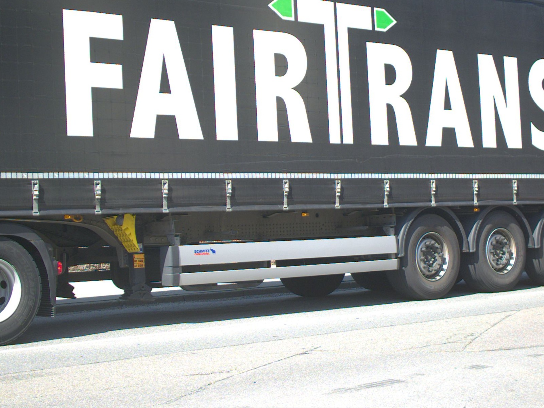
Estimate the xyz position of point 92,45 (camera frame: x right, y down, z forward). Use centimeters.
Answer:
(-171, -150, 1111)

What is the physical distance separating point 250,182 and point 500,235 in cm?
423

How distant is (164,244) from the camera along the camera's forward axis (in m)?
12.3

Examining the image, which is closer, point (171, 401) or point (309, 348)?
point (171, 401)

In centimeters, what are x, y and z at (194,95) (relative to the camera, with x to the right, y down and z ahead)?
(-79, -110, 1188)

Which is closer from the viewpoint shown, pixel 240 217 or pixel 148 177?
pixel 148 177

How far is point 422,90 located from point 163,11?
152 inches

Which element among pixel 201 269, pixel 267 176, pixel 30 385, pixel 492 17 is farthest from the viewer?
pixel 492 17

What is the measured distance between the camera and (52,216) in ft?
35.3

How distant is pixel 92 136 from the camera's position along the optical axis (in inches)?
436

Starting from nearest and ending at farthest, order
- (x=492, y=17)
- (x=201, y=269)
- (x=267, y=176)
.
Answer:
(x=267, y=176) < (x=201, y=269) < (x=492, y=17)

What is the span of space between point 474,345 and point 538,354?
82 centimetres

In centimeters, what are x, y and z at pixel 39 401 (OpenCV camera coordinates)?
(-157, 133, 788)

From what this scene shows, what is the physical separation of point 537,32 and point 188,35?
574 cm

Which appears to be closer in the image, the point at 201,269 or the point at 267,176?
the point at 267,176

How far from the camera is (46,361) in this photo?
31.8 feet

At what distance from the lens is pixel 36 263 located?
10629mm

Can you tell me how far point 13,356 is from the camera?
9.80m

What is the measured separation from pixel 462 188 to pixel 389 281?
2.69 metres

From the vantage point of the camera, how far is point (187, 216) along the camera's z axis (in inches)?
478

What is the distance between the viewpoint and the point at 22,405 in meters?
7.73

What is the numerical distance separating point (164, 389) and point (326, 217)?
5.38m

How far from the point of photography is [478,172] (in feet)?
47.6
